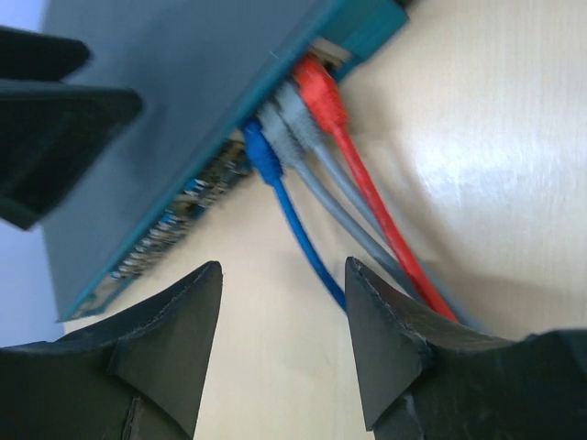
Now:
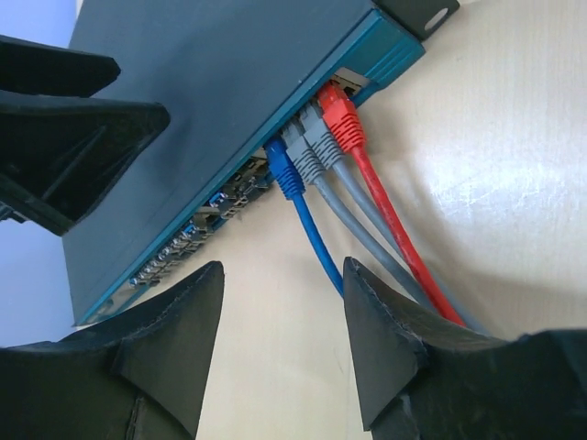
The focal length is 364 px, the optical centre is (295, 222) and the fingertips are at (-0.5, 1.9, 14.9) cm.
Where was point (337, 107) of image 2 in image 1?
[316, 82]
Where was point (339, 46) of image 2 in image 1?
[314, 12]
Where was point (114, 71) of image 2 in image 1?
[82, 54]
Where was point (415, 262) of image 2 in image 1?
[401, 249]
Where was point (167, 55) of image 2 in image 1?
[138, 36]
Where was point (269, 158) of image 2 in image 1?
[246, 140]
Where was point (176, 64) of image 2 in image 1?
[147, 45]
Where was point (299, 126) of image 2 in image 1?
[276, 104]
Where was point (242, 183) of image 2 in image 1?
[220, 169]
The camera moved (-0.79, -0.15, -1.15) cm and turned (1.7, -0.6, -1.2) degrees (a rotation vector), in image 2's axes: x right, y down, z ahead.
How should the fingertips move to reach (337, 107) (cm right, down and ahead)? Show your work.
In image 1: (316, 82)
Lens distortion: small
Corrected for the turn = (316, 82) rotated by (-1.7, 0.6, 1.2) degrees = (322, 95)
Disparity in x = 322 - 337 = -15 px
Pixels from centre = 322 - 295 = 27 px
Depth = (focal length * move right - pixels from centre * move ahead) / disparity = (364 * (-0.79) - 27 * (-1.15)) / (-15) = (-287.56 - (-31.05)) / (-15) = -256.51 / (-15) = 17.1 cm
Right of the camera = (x - centre x) * depth / focal length = (337 - 295) * 17.1 / 364 = 2.0 cm
Down from the camera = (y - centre y) * depth / focal length = (107 - 222) * 17.1 / 364 = -5.4 cm
Offset = (right, down, depth) - fingertips = (2.0, -5.4, 17.1) - (-0.5, 1.9, 14.9) = (2.5, -7.3, 2.2) cm
If I closed now, would that point be between the fingertips? no
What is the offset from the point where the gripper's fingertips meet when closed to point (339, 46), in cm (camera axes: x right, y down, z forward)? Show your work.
In image 1: (314, 12)
Lens distortion: small
Corrected for the turn = (314, 12) rotated by (-1.7, 0.6, 1.2) degrees = (322, 26)
Disparity in y = 26 - 46 = -20 px
Pixels from centre = 26 - 222 = -196 px
Depth = (focal length * move down - pixels from centre * move ahead) / disparity = (364 * (-0.15) - (-196) * (-1.15)) / (-20) = (-54.6 - 225.4) / (-20) = -280 / (-20) = 14.0 cm
Right of the camera = (x - centre x) * depth / focal length = (339 - 295) * 14.0 / 364 = 1.7 cm
Down from the camera = (y - centre y) * depth / focal length = (46 - 222) * 14.0 / 364 = -6.8 cm
Offset = (right, down, depth) - fingertips = (1.7, -6.8, 14.0) - (-0.5, 1.9, 14.9) = (2.2, -8.7, -0.9) cm
If I closed now, would that point be between the fingertips? no
